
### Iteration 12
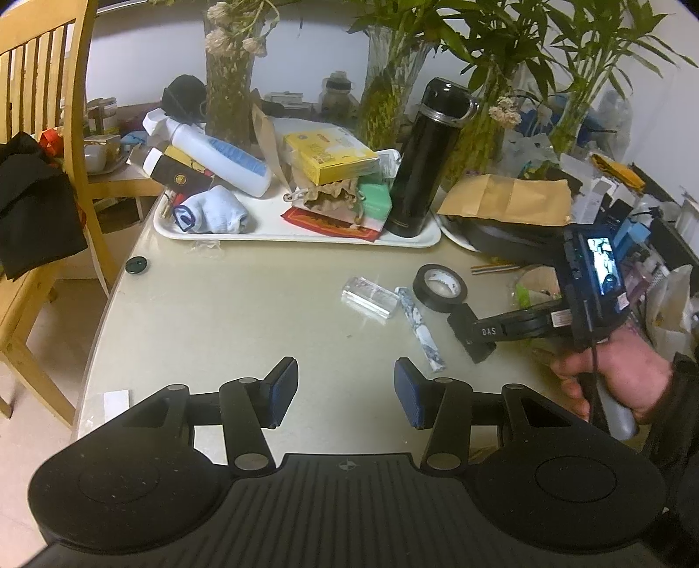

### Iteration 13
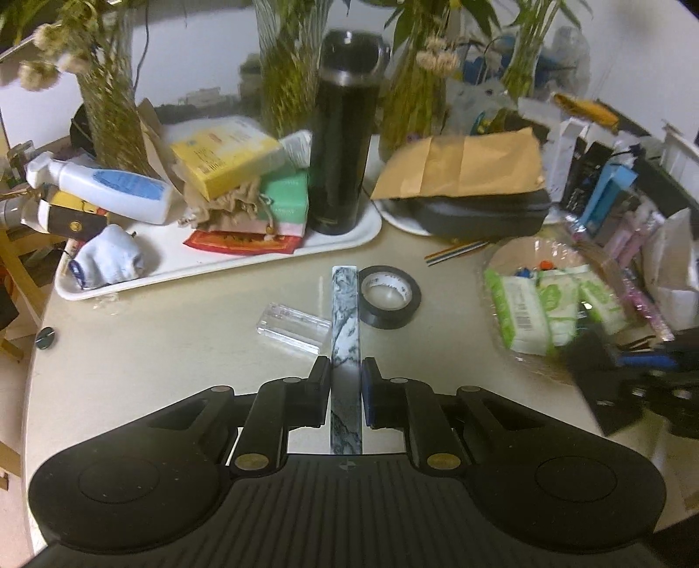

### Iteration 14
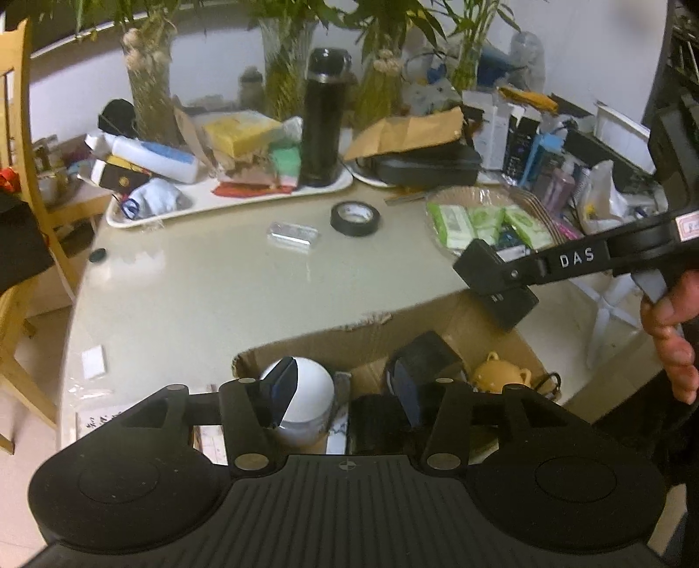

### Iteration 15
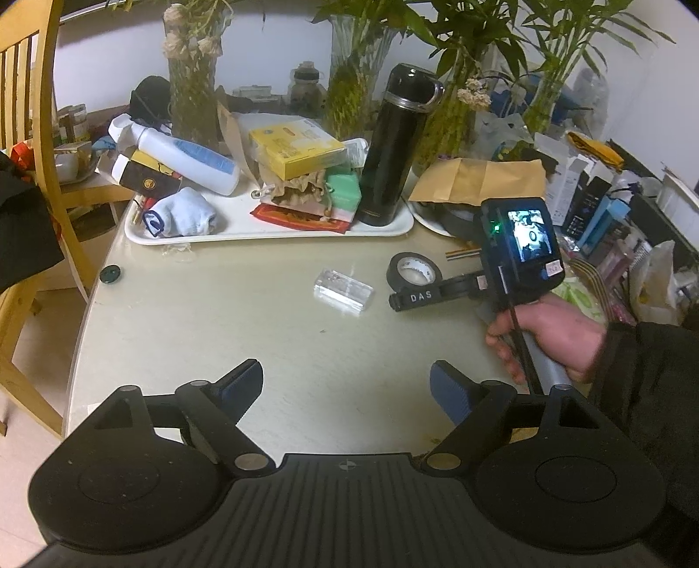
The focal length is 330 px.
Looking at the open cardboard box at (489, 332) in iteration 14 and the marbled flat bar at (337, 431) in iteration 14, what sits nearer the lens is the marbled flat bar.
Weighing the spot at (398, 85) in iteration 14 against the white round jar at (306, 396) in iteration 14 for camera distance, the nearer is the white round jar at (306, 396) in iteration 14.
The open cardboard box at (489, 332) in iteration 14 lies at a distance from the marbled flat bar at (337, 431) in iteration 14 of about 165 millimetres.
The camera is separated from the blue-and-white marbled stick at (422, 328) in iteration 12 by 357 millimetres.
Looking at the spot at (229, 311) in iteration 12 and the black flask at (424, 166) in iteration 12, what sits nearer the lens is the spot at (229, 311) in iteration 12.
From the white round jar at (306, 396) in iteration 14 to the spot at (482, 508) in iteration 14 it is 177 millimetres.
